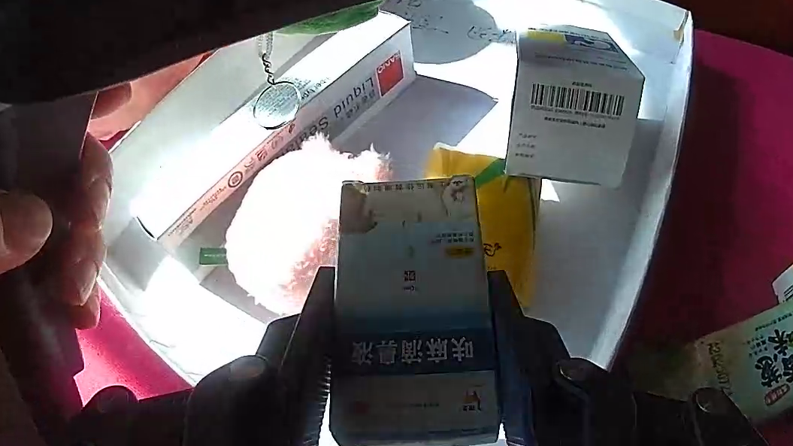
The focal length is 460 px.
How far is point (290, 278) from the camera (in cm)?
16.6
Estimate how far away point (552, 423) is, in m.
0.068
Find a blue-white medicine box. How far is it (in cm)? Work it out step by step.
Location: (416, 320)
Edge pixels: (335, 321), (492, 308)
Span in the image = √((492 − 335)² + (321 − 308)²) = 158 px
Actual span ≈ 3.5 cm
Distance = focal length × actual span ÷ span in the image = 460 × 3.5 ÷ 158 = 10.2 cm
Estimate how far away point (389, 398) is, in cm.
8.7
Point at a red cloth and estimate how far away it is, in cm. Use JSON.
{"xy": [791, 170], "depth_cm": 20.4}
